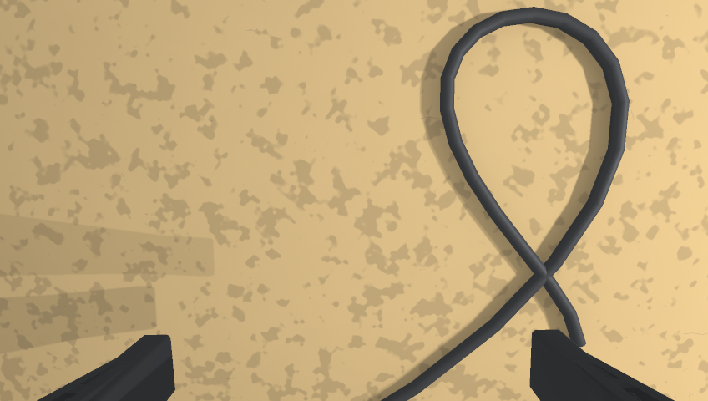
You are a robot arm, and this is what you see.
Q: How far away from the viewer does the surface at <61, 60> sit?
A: Looks like 16.0 centimeters.
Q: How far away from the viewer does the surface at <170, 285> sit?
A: Looks like 17.5 centimeters.
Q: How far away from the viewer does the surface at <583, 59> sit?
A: Looks like 15.5 centimeters.
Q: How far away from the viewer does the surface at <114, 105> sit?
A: Looks like 16.3 centimeters.
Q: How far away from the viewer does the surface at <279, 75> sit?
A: Looks like 15.9 centimeters.
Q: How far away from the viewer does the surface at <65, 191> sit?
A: Looks like 16.9 centimeters.
